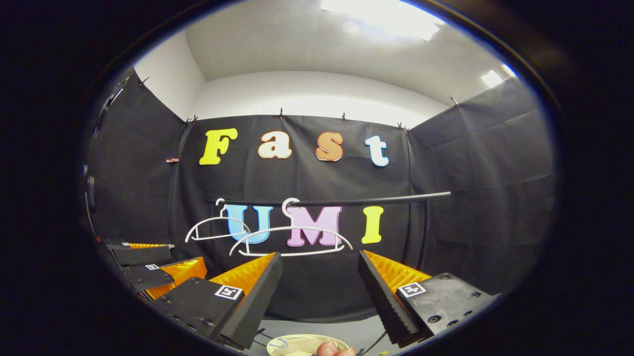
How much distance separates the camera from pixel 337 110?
51.56 inches

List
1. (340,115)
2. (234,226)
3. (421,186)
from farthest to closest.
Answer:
(340,115) → (421,186) → (234,226)

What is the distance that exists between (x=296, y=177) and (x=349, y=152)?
439 millimetres

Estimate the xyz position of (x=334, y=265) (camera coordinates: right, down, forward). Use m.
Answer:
(0.116, 0.660, 0.956)

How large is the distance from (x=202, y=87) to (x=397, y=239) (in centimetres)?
255.8

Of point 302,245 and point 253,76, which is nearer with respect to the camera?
point 302,245

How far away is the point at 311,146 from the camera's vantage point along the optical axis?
108.5 centimetres

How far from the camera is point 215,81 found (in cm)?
115.5

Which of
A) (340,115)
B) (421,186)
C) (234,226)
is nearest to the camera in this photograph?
(234,226)

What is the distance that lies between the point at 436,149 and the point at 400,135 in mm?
391

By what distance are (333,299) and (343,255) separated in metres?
0.47

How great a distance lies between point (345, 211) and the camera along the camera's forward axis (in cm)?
102.6

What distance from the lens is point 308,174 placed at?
1032mm

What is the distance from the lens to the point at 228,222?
0.89 m

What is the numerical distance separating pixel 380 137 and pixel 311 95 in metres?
0.85

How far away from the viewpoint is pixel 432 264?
0.81 metres

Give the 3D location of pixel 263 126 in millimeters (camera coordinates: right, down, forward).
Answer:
(-402, -466, 1068)

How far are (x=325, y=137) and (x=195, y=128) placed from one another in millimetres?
1033

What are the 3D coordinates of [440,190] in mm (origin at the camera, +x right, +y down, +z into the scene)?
(901, 72, 911)

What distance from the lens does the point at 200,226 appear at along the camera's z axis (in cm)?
79.9

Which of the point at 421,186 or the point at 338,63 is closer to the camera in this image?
the point at 421,186

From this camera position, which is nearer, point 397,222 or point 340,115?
point 397,222

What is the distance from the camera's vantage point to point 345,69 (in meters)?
1.49
